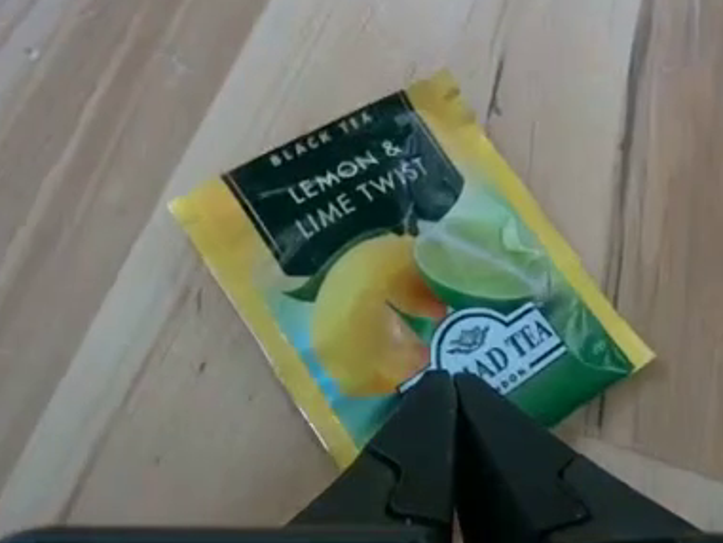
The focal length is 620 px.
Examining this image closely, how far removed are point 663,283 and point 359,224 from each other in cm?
6.3

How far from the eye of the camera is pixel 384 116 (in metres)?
0.12

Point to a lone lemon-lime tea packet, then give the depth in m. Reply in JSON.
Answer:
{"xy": [410, 264], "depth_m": 0.113}

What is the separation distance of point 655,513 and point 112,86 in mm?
117

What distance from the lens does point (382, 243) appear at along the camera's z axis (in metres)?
0.11

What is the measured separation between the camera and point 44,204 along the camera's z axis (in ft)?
0.37

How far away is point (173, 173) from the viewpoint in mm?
118

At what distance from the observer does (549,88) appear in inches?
5.33

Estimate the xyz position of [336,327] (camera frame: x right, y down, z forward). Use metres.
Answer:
(-0.004, 0.010, 0.108)

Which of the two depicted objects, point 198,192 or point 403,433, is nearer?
point 403,433

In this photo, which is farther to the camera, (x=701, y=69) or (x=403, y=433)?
(x=701, y=69)

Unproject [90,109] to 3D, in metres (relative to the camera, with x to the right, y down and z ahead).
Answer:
(-0.051, -0.031, 0.121)

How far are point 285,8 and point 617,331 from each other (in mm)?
96

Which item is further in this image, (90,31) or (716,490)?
(90,31)

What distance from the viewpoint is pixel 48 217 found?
0.11m

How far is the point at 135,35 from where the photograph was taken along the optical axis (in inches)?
5.05

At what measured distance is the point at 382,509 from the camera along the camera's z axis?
60 mm

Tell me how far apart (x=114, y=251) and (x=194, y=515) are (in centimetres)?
4.7
